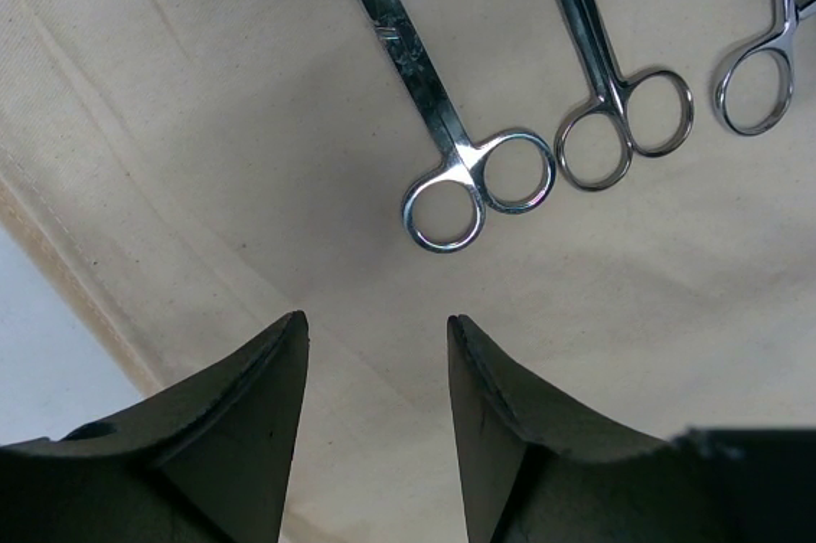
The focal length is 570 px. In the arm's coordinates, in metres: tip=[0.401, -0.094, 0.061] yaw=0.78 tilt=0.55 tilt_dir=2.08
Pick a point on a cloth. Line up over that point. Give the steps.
Cloth: at (172, 91)
Where the gripper would land: (364, 267)
Offset right in the picture ≈ -0.053 m
Offset up in the picture ≈ 0.057 m
Picture right, in the arm's axes = (cos(yaw), sin(yaw)) = (cos(0.78), sin(0.78)) = (0.711, 0.703)
Picture up, in the arm's axes = (-sin(yaw), cos(yaw)) = (-0.703, 0.711)
Move = offset right · picture right + offset up · picture up = -0.053 · (0.711, 0.703) + 0.057 · (-0.703, 0.711) = (-0.078, 0.003) m
New position = tip + move = (0.401, -0.094) + (-0.078, 0.003) = (0.323, -0.091) m
Distance to move = √((-0.078)² + 0.003²) = 0.078 m
Lined up already (within 0.02 m)? 0.078 ≥ 0.02, so no
